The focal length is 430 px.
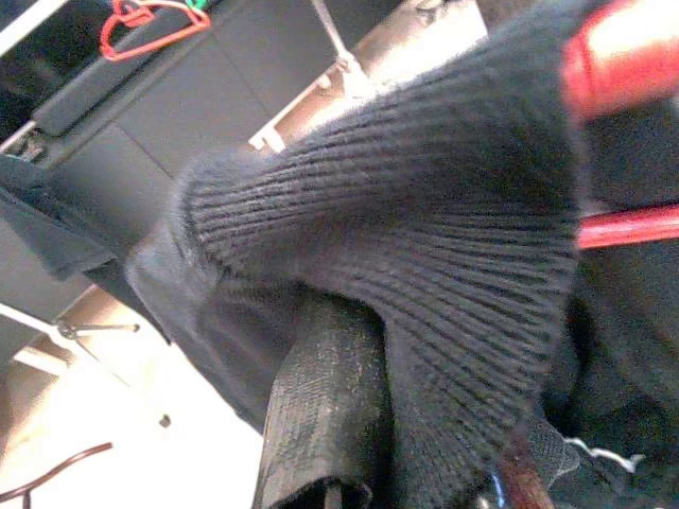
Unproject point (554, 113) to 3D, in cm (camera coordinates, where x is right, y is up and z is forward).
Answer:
(3.0, 2.0, 6.1)

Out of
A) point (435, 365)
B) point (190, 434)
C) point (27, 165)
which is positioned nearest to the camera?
point (435, 365)

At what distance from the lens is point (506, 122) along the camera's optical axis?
6.3 cm

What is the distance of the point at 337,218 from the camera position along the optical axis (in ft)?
0.204

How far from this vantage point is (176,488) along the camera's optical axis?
0.956m

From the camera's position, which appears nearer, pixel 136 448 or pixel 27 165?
pixel 27 165

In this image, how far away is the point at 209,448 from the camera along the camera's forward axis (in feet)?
3.207

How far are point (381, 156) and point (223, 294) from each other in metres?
0.044

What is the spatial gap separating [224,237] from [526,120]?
5.0 cm

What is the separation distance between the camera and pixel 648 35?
6.3 centimetres

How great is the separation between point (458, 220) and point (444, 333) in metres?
0.016

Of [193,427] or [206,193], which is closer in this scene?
[206,193]

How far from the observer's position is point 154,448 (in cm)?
102.4

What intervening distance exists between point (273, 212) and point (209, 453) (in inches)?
41.68

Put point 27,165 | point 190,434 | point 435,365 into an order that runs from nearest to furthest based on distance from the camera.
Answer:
point 435,365 → point 27,165 → point 190,434

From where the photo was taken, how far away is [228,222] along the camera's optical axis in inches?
2.77

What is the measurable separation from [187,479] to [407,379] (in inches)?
42.85

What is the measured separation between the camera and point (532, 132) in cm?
6.3

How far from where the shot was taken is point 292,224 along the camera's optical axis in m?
0.065

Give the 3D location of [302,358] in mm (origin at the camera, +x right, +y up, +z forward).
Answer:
(-6, -15, 62)

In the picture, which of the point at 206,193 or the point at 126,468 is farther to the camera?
the point at 126,468

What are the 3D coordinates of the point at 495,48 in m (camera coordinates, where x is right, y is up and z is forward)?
(0.023, 0.031, 0.064)
